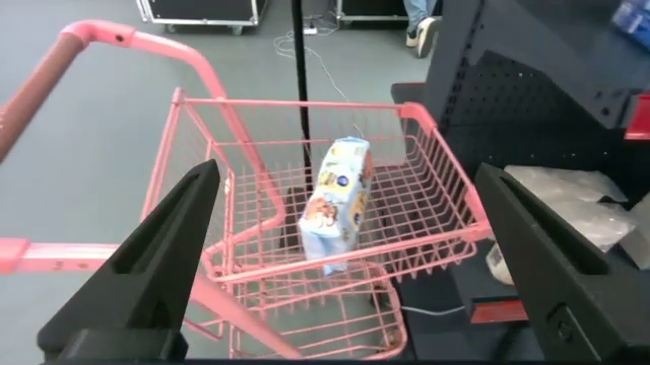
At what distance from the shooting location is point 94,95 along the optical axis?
1.851 metres

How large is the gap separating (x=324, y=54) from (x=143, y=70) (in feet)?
3.676

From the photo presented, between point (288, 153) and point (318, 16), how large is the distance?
151.8 centimetres

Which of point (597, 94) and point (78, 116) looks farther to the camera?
point (78, 116)

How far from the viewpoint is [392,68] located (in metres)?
2.114

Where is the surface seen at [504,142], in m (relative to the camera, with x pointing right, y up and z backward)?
(0.386, 0.099, -0.711)

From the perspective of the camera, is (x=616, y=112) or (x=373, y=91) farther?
(x=373, y=91)

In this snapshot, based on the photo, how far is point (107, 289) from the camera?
2.94 inches

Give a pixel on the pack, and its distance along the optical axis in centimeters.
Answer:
(338, 203), 51.9 centimeters

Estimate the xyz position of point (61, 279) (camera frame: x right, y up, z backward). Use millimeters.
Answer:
(-920, -319, -1172)

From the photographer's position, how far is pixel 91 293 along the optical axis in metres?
0.073

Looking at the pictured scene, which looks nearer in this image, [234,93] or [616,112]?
[616,112]

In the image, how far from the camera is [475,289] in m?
0.610

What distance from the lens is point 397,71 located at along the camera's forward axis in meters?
2.099

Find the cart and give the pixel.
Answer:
(254, 152)

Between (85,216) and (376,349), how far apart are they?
1.230 m

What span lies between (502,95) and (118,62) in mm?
2243

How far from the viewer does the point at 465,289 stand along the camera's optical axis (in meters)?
0.613

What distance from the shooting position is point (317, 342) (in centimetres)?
96.4
